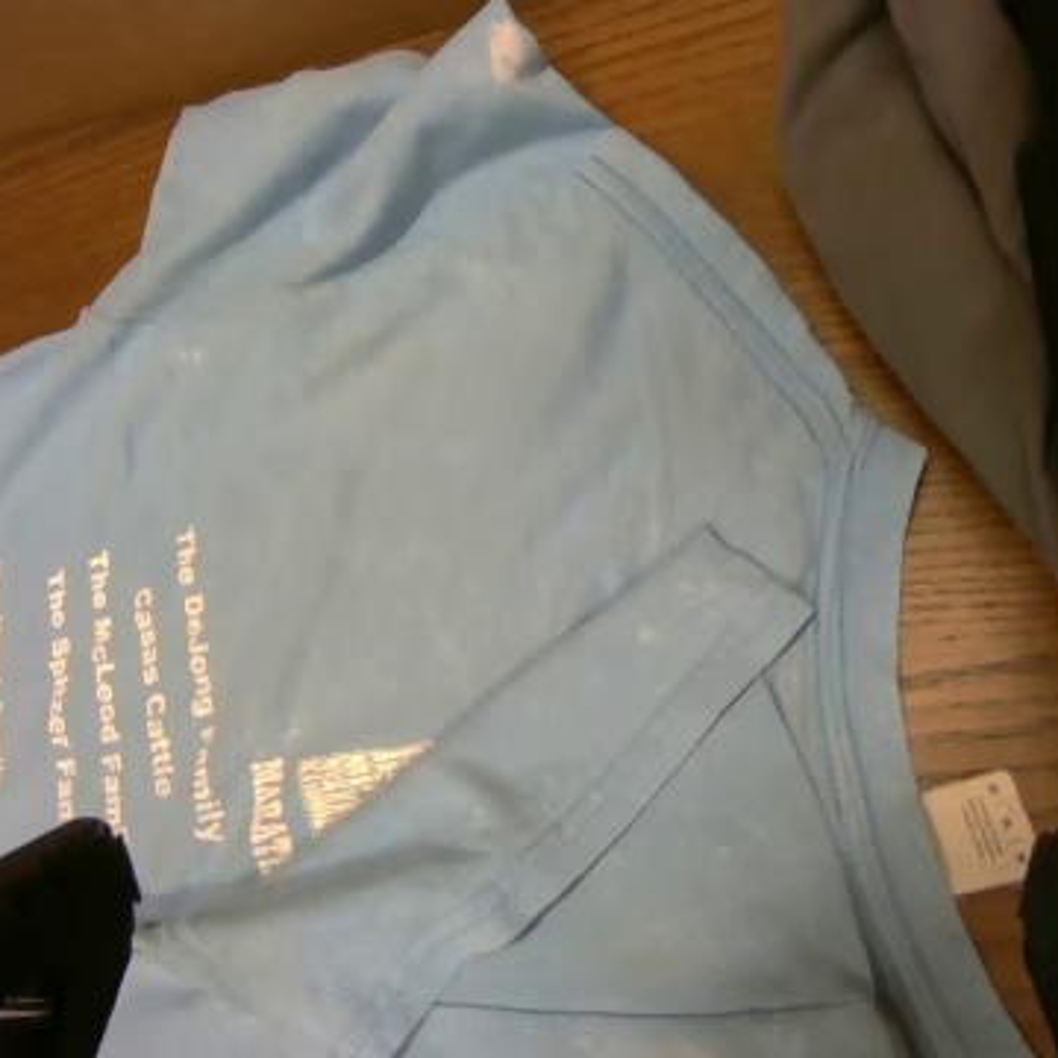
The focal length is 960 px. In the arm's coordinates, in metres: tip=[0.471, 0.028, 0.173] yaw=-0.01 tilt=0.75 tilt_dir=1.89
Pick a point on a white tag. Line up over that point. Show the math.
White tag: at (980, 821)
Spot straight below the gripper: (765, 823)
Error right in the picture ≈ 0.055 m
Error up in the picture ≈ 0.002 m
Picture right, in the arm's axes = (cos(yaw), sin(yaw)) = (cos(-0.01), sin(-0.01)) = (1.000, -0.010)
Picture up, in the arm's axes = (-sin(yaw), cos(yaw)) = (0.010, 1.000)
Move = error right × picture right + error up × picture up = 0.055 × (1.000, -0.010) + 0.002 × (0.010, 1.000) = (0.055, 0.001) m
Goal = tip + move = (0.471, 0.028) + (0.055, 0.001) = (0.526, 0.029) m
Distance to move = √(0.055² + 0.001²) = 0.055 m
Lined up to begin with (within 0.02 m)? 0.055 ≥ 0.02, so no
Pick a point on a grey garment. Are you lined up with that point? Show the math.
Grey garment: at (941, 304)
Spot straight below the gripper: (765, 823)
Error right in the picture ≈ 0.053 m
Error up in the picture ≈ 0.123 m
Picture right, in the arm's axes = (cos(yaw), sin(yaw)) = (cos(-0.01), sin(-0.01)) = (1.000, -0.010)
Picture up, in the arm's axes = (-sin(yaw), cos(yaw)) = (0.010, 1.000)
Move = error right × picture right + error up × picture up = 0.053 × (1.000, -0.010) + 0.123 × (0.010, 1.000) = (0.054, 0.122) m
Goal = tip + move = (0.471, 0.028) + (0.054, 0.122) = (0.525, 0.150) m
Distance to move = √(0.054² + 0.122²) = 0.133 m
Lined up (within 0.02 m)? 0.133 ≥ 0.02, so no
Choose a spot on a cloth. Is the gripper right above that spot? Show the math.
Cloth: at (360, 574)
Spot straight below the gripper: (765, 823)
Error right in the picture ≈ -0.132 m
Error up in the picture ≈ 0.078 m
Picture right, in the arm's axes = (cos(yaw), sin(yaw)) = (cos(-0.01), sin(-0.01)) = (1.000, -0.010)
Picture up, in the arm's axes = (-sin(yaw), cos(yaw)) = (0.010, 1.000)
Move = error right × picture right + error up × picture up = -0.132 × (1.000, -0.010) + 0.078 × (0.010, 1.000) = (-0.131, 0.079) m
Goal = tip + move = (0.471, 0.028) + (-0.131, 0.079) = (0.340, 0.107) m
Distance to move = √((-0.131)² + 0.079²) = 0.153 m
Lined up (within 0.02 m)? 0.153 ≥ 0.02, so no
